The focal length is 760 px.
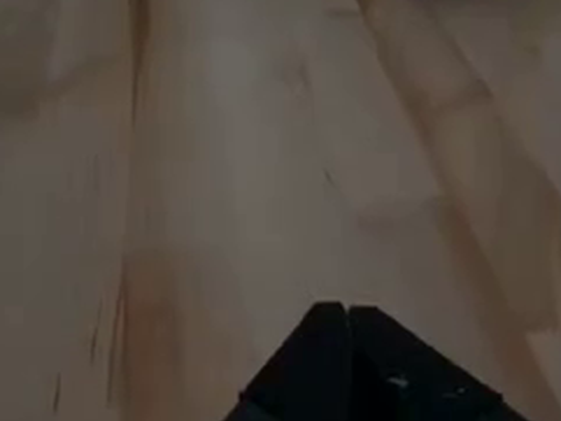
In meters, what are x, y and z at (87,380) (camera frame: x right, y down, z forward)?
(-0.062, 0.054, 0.242)

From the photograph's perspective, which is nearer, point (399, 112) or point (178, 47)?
point (399, 112)

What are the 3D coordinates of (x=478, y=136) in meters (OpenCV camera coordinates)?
(0.093, -0.035, 0.353)

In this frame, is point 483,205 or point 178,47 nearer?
point 483,205

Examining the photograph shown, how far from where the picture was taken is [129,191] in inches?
12.52

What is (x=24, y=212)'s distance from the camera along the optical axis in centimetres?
30.6

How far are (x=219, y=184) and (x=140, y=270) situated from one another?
58 millimetres

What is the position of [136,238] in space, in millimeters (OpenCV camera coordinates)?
(-56, 11, 295)

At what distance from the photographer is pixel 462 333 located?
10.16 inches

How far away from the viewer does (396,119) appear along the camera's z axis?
1.190 ft

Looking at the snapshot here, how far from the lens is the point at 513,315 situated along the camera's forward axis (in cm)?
26.5

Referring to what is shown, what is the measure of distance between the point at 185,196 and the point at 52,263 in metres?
0.062

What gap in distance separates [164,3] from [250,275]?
245 millimetres

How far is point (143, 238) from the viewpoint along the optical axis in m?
0.295

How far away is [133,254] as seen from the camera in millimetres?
288

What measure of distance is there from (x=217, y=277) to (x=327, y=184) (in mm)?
71

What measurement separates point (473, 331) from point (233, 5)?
0.914ft

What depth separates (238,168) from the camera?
33.1 centimetres

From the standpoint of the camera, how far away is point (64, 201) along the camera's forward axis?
31.2 centimetres

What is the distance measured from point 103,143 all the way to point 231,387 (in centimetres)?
15.2

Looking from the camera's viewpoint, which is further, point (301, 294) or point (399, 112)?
point (399, 112)

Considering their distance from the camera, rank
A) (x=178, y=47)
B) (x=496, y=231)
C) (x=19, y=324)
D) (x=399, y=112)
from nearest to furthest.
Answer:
(x=19, y=324) → (x=496, y=231) → (x=399, y=112) → (x=178, y=47)

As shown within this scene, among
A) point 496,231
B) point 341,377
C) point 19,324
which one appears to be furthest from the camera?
point 496,231
